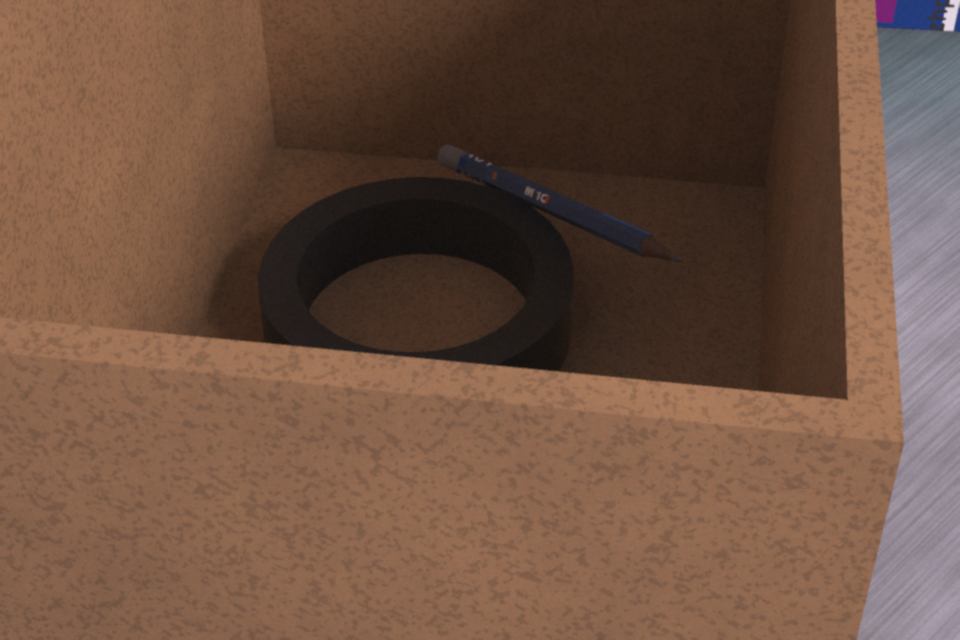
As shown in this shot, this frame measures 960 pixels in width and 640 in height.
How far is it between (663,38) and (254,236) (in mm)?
158

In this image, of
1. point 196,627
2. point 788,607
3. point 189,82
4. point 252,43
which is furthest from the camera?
point 252,43

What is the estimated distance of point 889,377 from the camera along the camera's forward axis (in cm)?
27.0

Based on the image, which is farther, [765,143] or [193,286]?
[765,143]

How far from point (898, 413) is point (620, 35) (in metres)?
0.31

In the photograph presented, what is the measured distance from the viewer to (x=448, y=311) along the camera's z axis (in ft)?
1.76

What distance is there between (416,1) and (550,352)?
0.456 feet

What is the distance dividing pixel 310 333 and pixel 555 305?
0.08m

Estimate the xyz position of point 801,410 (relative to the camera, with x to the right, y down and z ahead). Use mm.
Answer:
(53, 15, 264)

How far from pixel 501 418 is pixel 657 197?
325mm

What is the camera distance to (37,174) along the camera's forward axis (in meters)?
0.38

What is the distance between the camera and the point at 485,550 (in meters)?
0.29

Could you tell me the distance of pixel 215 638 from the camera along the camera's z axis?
32.2 cm

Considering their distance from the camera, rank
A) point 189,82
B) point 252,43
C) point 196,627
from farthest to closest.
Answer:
1. point 252,43
2. point 189,82
3. point 196,627

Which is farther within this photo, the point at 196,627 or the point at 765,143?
the point at 765,143

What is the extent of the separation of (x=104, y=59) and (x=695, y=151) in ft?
0.78

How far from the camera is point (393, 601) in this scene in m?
0.30

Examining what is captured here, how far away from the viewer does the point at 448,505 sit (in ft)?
0.93

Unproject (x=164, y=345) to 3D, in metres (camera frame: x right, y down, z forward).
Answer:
(-0.054, 0.004, 0.277)

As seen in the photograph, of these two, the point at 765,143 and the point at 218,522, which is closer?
the point at 218,522

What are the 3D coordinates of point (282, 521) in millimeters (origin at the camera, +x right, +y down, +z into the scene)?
(-36, 37, 294)

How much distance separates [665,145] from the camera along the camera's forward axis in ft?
1.90

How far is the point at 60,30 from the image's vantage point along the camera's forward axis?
39.0cm
